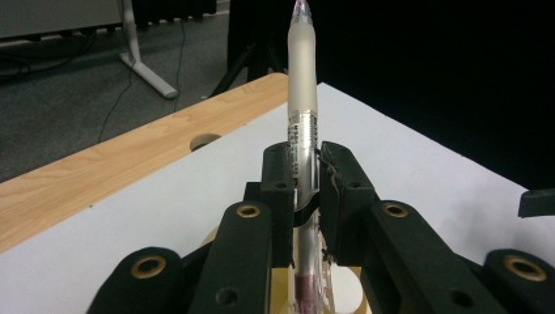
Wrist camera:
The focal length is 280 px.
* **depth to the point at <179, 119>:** 402 millimeters
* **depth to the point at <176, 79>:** 1649 millimeters
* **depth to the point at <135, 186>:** 282 millimeters
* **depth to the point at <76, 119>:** 1262 millimeters
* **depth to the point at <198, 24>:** 2304 millimeters
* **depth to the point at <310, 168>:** 93 millimeters
